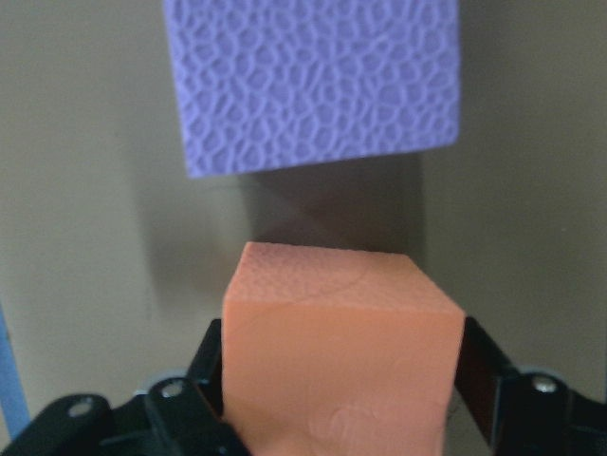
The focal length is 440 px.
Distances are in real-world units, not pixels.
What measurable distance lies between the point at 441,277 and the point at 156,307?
0.353ft

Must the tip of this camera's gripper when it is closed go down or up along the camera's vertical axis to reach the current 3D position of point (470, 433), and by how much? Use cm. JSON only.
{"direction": "down", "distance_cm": 4.7}

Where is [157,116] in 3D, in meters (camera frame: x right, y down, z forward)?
(-0.052, -0.037, 0.150)

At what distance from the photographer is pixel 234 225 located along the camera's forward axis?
160 millimetres

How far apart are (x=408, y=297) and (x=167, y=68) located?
0.106m

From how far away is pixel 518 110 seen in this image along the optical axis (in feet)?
0.517

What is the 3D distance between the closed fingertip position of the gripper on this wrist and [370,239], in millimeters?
36

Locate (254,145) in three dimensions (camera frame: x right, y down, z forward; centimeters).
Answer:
(-1.2, -1.7, 9.2)

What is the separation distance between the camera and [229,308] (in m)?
0.107

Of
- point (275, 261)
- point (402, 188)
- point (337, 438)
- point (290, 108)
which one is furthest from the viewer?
point (402, 188)

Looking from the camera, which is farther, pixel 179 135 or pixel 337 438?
pixel 179 135

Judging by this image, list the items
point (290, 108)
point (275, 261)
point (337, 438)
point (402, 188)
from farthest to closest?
1. point (402, 188)
2. point (275, 261)
3. point (337, 438)
4. point (290, 108)

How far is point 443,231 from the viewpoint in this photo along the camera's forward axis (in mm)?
165

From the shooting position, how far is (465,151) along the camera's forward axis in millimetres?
160

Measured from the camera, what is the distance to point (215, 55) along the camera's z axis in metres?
0.088

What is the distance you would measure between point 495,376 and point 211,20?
0.349 ft

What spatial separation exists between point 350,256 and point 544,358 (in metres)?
0.094

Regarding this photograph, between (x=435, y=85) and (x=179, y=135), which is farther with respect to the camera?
(x=179, y=135)

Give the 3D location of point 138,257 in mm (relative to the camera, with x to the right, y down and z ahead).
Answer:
(-62, 11, 160)

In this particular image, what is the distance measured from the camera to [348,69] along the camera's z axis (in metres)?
0.090

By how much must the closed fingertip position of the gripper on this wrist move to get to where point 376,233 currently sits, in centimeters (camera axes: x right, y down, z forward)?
(1.2, -3.6, 0.5)

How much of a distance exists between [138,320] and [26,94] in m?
0.086

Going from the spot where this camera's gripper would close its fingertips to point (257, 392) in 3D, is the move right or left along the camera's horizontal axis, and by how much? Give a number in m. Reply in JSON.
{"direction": "left", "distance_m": 0.025}

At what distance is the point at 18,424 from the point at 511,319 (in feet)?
0.644

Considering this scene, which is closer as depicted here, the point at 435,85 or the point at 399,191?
the point at 435,85

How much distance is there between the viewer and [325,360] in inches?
4.33

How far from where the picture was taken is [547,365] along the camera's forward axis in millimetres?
179
